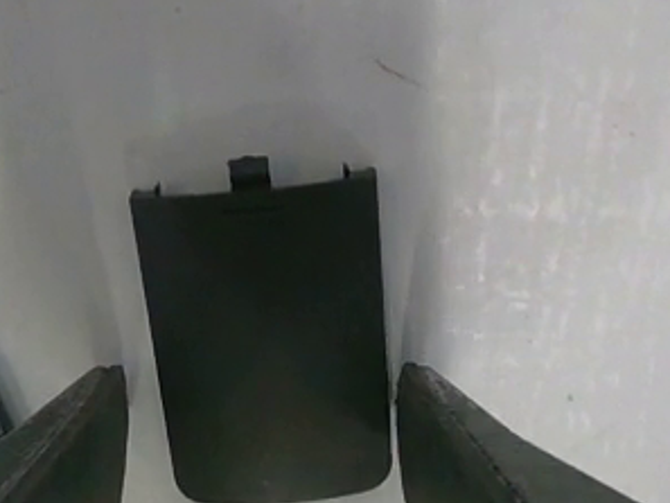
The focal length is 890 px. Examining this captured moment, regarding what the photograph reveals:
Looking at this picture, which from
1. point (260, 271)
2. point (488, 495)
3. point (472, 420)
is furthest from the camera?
point (260, 271)

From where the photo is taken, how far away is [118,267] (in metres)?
0.141

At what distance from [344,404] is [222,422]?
0.020m

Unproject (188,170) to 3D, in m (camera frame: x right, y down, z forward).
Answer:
(-0.023, -0.013, 0.137)

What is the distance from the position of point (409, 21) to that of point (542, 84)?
2.2 cm

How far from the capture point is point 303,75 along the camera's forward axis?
0.438 ft

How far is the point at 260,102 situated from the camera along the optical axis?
134 millimetres

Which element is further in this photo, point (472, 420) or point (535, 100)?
point (535, 100)

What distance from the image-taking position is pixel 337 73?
0.439ft

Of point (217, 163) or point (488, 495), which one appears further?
point (217, 163)

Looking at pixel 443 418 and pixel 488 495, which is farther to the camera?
pixel 443 418

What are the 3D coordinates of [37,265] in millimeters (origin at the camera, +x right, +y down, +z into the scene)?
(-48, 2, 140)

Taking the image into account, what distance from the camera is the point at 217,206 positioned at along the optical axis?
133 mm

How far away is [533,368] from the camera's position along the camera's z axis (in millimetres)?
151

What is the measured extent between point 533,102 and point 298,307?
0.156 feet

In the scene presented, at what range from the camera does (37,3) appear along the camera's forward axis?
128 millimetres

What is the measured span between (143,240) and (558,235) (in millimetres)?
66

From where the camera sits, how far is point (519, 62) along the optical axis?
0.135 m

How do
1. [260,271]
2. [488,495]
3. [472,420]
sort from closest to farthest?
[488,495]
[472,420]
[260,271]

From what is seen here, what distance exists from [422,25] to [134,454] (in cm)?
8.6

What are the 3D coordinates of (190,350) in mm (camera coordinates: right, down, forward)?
(-23, 16, 140)

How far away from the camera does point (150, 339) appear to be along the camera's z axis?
0.146 meters

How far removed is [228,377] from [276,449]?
16 millimetres
